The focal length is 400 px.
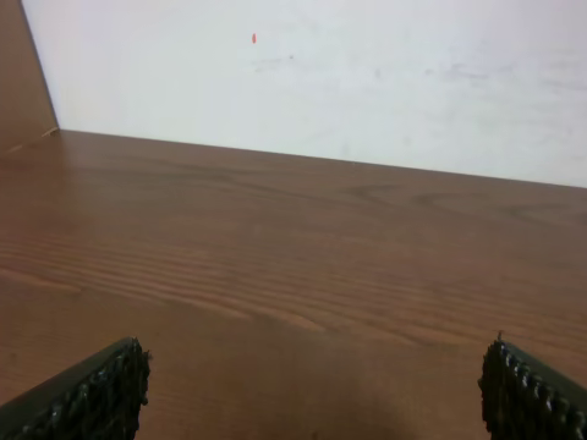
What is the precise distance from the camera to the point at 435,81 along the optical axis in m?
0.527

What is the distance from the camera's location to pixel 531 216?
1.571ft

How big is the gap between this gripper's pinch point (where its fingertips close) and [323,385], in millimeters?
200

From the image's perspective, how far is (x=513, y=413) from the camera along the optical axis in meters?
0.079

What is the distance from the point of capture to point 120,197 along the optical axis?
1.640 feet

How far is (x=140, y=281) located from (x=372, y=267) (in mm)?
218

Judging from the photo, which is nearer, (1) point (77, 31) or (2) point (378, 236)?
(2) point (378, 236)

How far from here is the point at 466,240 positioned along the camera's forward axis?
1.423 feet

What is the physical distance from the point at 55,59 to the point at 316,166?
43.6 cm

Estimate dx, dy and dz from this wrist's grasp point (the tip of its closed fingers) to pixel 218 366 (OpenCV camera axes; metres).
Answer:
(-0.059, 0.072, 0.196)

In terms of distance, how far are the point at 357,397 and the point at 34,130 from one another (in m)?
0.651

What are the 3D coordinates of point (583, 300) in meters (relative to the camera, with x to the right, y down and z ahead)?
(0.271, 0.075, 0.351)

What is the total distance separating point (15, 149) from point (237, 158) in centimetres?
33.3

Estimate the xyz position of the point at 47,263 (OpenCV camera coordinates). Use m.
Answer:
(-0.232, 0.041, 0.388)

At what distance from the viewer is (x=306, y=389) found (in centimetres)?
27.4

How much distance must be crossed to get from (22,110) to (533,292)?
2.402ft

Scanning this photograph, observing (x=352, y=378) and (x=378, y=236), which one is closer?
(x=352, y=378)

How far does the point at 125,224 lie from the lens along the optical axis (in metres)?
0.449

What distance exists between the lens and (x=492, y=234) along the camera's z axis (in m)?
0.444

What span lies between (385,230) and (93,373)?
39.9 cm

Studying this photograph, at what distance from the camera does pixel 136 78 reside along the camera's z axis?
2.027 feet

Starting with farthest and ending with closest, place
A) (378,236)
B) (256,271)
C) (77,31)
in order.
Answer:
(77,31) > (378,236) > (256,271)

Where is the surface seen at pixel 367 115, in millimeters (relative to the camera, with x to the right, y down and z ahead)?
(108, -151, 569)

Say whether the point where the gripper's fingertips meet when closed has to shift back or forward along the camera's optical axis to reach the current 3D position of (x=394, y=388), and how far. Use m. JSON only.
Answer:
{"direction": "forward", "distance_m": 0.179}

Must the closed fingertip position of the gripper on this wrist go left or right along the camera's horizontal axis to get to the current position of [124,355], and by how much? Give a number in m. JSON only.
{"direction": "left", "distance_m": 0.041}

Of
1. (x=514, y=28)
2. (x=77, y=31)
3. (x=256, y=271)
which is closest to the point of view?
(x=256, y=271)

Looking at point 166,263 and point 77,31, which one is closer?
point 166,263
